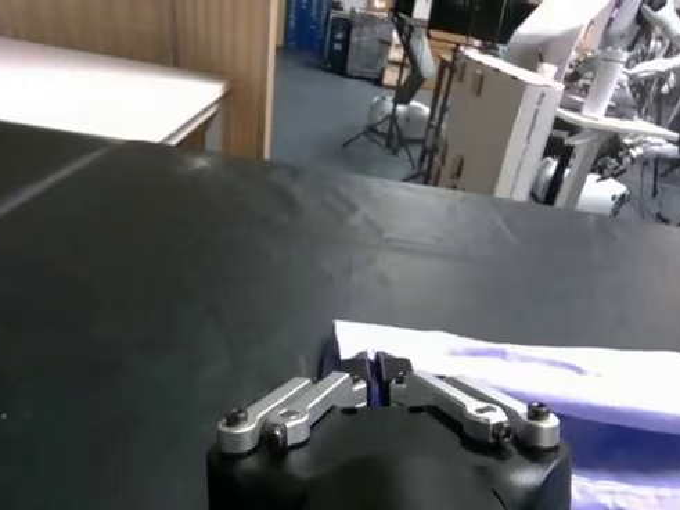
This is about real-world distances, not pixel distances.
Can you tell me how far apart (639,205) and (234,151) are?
10.533 feet

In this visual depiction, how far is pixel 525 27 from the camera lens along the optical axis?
2665 mm

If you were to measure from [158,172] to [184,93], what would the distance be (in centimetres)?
48.1

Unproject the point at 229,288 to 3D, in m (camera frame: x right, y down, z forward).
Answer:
(-0.092, 0.028, 0.380)

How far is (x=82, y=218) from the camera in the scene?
1.450ft

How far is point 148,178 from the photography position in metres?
0.543

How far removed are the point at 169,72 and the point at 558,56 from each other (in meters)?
1.944

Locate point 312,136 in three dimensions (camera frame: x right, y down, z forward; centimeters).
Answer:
(-21.5, -92.5, 357.2)

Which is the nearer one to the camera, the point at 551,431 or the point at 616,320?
the point at 551,431

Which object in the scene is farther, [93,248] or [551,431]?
[93,248]

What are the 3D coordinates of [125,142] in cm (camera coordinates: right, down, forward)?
(-29.3, -15.4, 62.9)

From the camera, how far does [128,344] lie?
1.015 feet

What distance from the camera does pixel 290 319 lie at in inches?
14.05

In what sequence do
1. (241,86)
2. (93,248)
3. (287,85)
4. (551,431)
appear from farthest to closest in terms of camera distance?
(287,85), (241,86), (93,248), (551,431)

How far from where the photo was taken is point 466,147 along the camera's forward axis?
1668 millimetres

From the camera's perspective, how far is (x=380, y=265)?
1.470ft

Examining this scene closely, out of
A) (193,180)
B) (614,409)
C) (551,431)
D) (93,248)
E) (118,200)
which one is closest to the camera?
(551,431)

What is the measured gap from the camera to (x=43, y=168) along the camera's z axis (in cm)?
52.4

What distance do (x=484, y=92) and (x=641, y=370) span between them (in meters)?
1.383

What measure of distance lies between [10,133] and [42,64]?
1.601ft

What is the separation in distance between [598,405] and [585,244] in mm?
334

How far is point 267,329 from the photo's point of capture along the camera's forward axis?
1.127ft

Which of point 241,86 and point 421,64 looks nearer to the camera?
point 241,86
